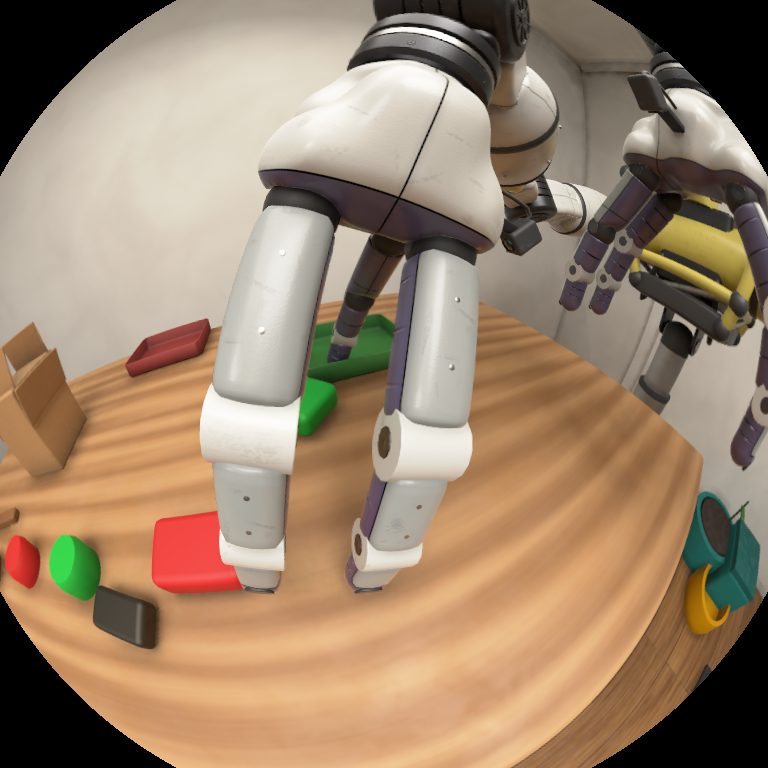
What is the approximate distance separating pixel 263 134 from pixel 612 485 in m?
1.126

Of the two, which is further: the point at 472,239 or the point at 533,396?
the point at 533,396

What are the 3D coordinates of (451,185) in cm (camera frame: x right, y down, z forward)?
(2.2, -6.4, 6.6)

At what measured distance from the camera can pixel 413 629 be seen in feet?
0.346

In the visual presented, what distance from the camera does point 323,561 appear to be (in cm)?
14.2

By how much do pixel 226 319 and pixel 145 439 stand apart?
0.285 meters

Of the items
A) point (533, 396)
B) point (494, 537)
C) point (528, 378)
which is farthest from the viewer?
point (528, 378)

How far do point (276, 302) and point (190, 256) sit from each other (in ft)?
3.013

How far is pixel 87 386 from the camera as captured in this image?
286 mm

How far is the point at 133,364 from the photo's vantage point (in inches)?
11.76

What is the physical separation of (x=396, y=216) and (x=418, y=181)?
1.6 centimetres

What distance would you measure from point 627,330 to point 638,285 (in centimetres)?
127.1

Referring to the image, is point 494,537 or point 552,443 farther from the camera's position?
point 552,443

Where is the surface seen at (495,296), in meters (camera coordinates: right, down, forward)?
(0.617, -0.484, 1.311)

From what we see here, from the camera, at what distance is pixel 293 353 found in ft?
0.226

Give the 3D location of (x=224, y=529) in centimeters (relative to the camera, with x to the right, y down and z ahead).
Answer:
(-5.6, 5.1, 7.0)

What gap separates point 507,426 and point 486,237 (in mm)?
210

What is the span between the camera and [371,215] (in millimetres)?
77

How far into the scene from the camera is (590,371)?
13.25 inches

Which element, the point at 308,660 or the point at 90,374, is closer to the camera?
the point at 308,660

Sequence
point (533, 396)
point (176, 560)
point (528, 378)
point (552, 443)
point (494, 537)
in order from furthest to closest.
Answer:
point (528, 378)
point (533, 396)
point (552, 443)
point (494, 537)
point (176, 560)

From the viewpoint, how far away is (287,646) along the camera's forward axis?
0.298ft

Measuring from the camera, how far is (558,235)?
4.132 feet
